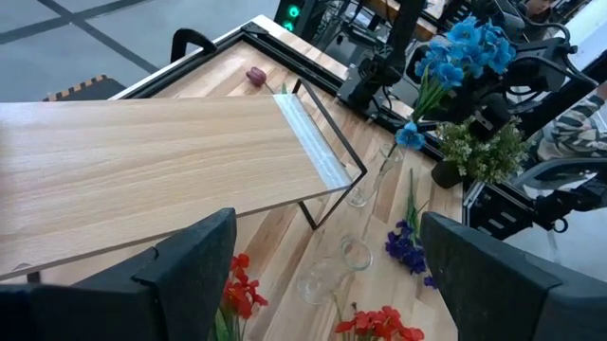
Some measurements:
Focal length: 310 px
**Up or down, and how much, to bring the fingers in line with the vase seen at (x=321, y=278) in the wrist camera picture?**
26.3 cm down

**please estimate depth for the vase seen at (x=321, y=278)**
48.0 cm

